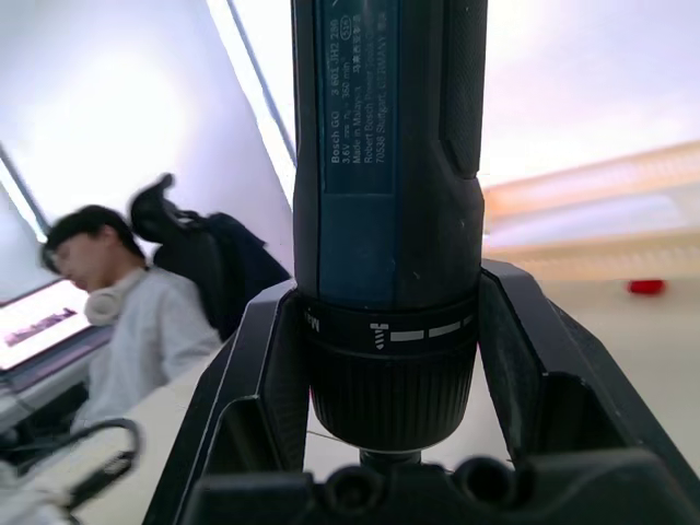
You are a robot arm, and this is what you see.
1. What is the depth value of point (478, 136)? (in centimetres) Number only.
7.6
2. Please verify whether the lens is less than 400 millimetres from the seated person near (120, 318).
No
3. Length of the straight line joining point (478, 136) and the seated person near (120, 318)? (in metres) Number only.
1.066
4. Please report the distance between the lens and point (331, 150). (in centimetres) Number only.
7.2
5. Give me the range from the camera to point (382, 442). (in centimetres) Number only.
8.9
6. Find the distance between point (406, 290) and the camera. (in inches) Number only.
3.0
